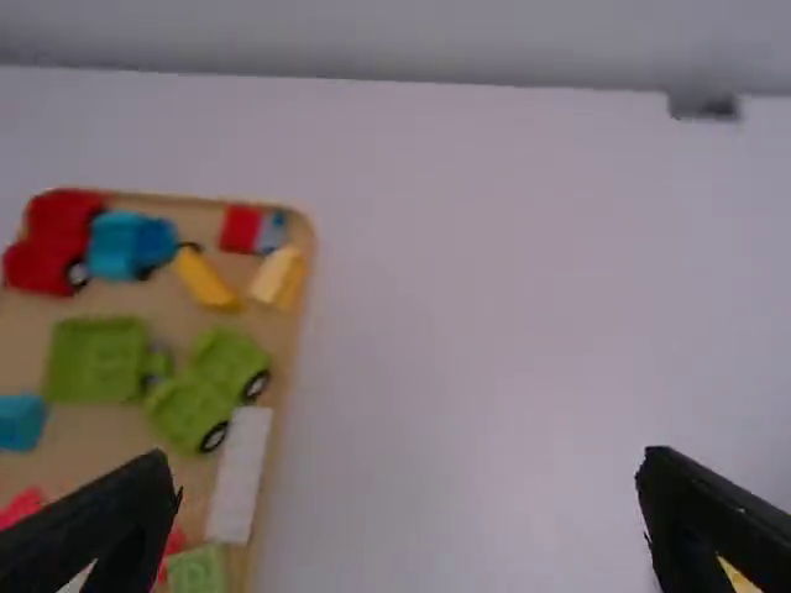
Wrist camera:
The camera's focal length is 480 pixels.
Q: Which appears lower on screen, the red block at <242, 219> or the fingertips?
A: the fingertips
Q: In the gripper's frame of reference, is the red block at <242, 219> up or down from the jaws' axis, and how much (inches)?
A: down 1.7 inches
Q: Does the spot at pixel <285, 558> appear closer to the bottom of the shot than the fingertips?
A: yes
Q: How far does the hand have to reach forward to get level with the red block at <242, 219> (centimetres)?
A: 32.2 centimetres
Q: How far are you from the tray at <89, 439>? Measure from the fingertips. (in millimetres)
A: 384 millimetres
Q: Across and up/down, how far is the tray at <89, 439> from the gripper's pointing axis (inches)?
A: left 9.8 inches, down 7.5 inches
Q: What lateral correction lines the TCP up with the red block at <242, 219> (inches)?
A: left 5.4 inches
